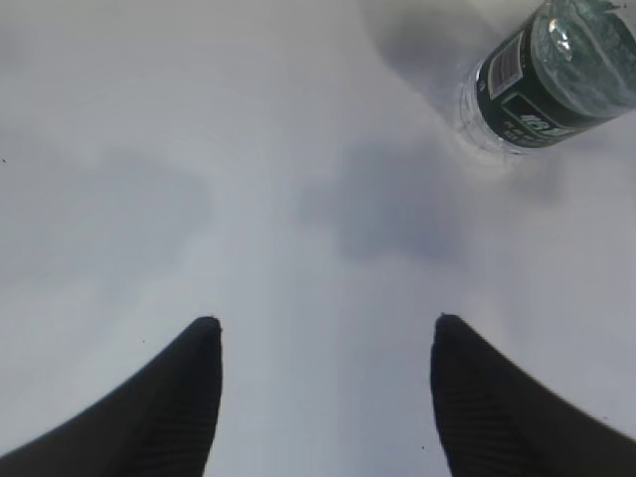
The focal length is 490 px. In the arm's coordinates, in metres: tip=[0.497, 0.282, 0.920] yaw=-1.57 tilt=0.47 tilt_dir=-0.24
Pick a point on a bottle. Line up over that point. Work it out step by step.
Bottle: pixel (559, 79)
Spot straight below the gripper: (290, 303)
Offset right in the image: about 0.100 m
Offset up in the image: about 0.096 m
Image right, in the arm's axes = (cos(yaw), sin(yaw)) = (cos(-1.57), sin(-1.57)) = (0.001, -1.000)
Image up, in the arm's axes = (-sin(yaw), cos(yaw)) = (1.000, 0.001)
Move = offset right * image right + offset up * image up = 0.100 * (0.001, -1.000) + 0.096 * (1.000, 0.001) = (0.096, -0.100) m
Target = tip + move = (0.497, 0.282) + (0.096, -0.100) = (0.593, 0.182) m
Length of the move = sqrt(0.096^2 + (-0.100)^2) = 0.139 m
Lined up before the move (within 0.02 m)? 0.139 >= 0.02, so no
